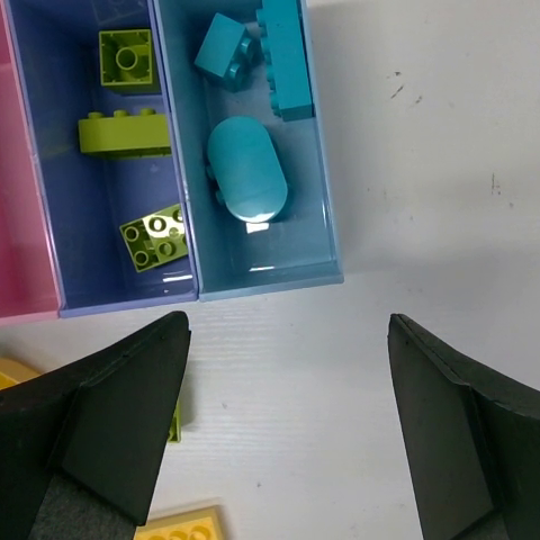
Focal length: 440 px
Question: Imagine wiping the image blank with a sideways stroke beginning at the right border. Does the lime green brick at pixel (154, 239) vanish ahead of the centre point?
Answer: No

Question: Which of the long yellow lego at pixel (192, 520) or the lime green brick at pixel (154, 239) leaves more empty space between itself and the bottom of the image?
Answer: The lime green brick

